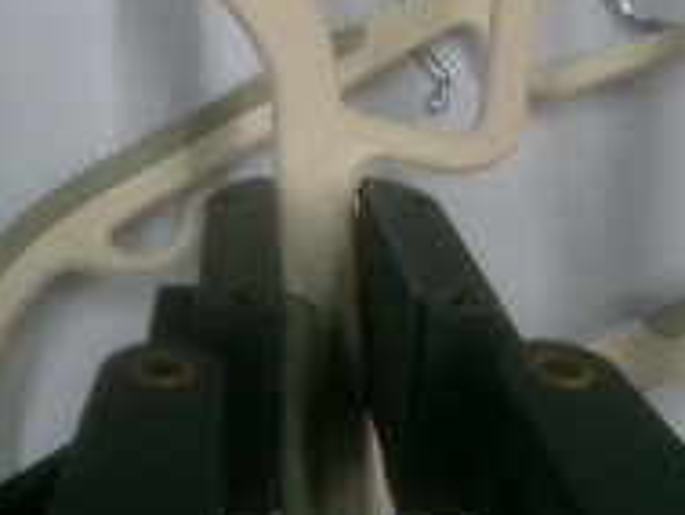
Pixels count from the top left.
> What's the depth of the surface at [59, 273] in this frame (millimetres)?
144 millimetres
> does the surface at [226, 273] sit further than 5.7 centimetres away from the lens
Yes
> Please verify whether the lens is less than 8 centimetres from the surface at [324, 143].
No
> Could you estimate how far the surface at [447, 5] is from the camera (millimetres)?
173 millimetres
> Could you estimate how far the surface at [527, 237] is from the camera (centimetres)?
16.7 centimetres
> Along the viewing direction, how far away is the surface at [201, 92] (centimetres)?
16.2 centimetres
